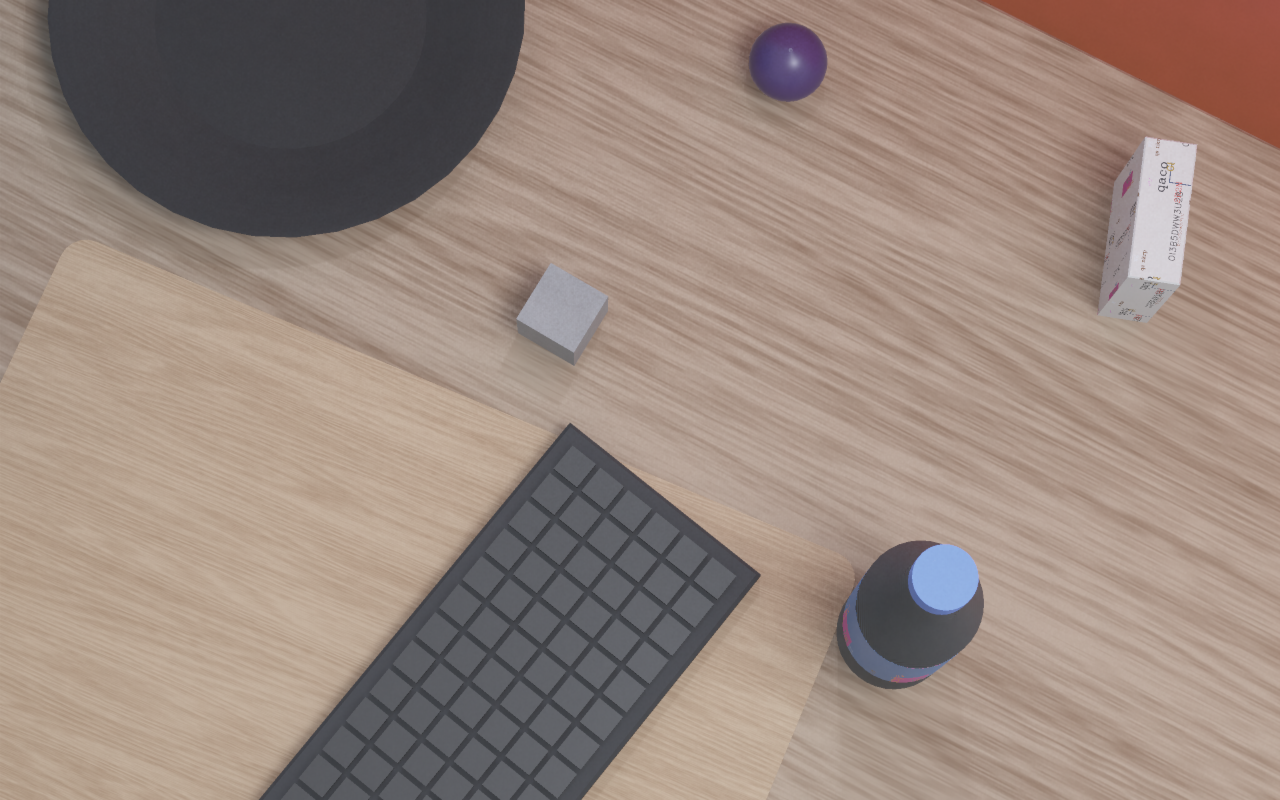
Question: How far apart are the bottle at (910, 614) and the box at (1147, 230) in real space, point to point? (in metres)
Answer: 0.27 m

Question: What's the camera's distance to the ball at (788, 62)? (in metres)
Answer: 1.52 m, roughly.

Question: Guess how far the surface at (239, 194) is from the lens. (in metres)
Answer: Depth: 1.53 m.

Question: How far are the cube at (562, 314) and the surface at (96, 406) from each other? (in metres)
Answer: Approximately 0.26 m.

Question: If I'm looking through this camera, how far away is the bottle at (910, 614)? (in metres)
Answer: 1.32 m or so.

